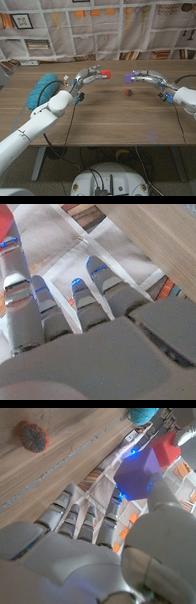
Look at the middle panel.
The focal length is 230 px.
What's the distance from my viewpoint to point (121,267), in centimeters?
56.6 cm.

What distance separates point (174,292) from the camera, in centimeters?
54.8 cm.

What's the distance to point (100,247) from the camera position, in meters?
0.577 m.

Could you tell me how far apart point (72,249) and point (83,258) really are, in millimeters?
34 mm.

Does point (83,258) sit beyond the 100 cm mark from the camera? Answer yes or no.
No.

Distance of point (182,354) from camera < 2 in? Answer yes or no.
No.

